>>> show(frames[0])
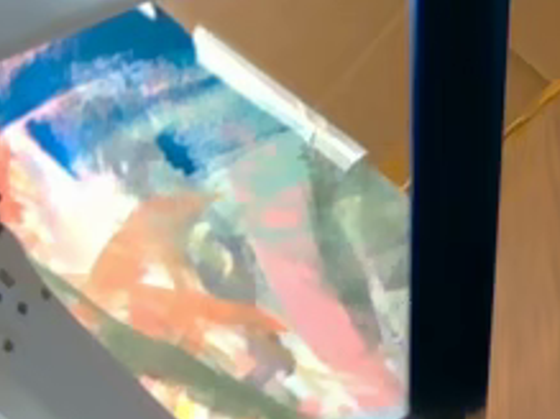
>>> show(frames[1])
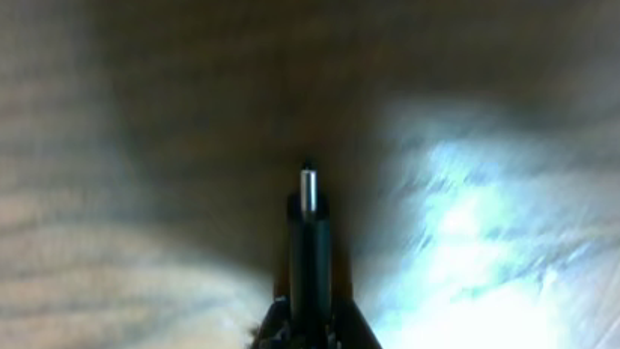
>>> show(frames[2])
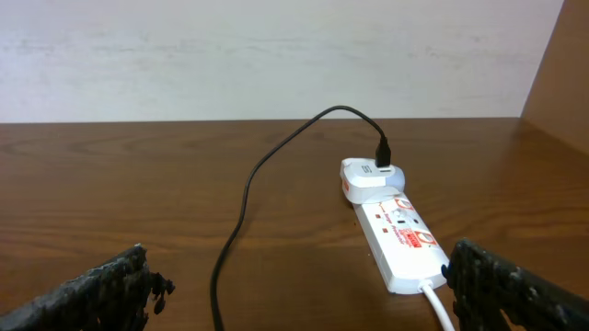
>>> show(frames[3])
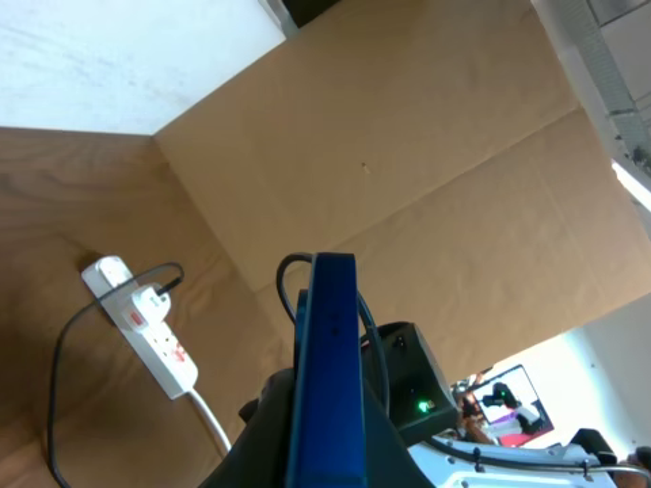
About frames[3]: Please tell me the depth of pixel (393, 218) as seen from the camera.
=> Somewhere near 92.2 cm.
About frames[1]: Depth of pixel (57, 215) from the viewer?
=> It's about 8.6 cm away.
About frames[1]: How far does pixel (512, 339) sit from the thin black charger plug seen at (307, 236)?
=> 4.6 cm or so.
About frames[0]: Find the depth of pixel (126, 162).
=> Estimated at 108.0 cm.
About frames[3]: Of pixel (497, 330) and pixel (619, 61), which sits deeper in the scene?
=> Pixel (619, 61) lies farther out.
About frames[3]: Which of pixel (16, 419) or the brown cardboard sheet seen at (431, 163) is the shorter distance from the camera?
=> Pixel (16, 419), it seems.
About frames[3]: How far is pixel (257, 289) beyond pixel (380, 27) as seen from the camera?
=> Depth difference is 17.5 cm.
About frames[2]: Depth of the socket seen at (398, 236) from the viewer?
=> Estimated at 30.5 cm.
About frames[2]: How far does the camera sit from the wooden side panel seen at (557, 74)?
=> Close to 56.3 cm.
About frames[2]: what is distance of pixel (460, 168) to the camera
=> That's 46.9 cm.
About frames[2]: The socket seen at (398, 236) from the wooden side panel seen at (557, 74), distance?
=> I get 53.2 cm.
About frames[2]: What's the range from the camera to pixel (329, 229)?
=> Maybe 35.0 cm.
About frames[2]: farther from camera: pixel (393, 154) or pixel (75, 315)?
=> Pixel (393, 154) lies farther out.
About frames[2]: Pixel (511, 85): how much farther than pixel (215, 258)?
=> 31.9 cm, approximately.
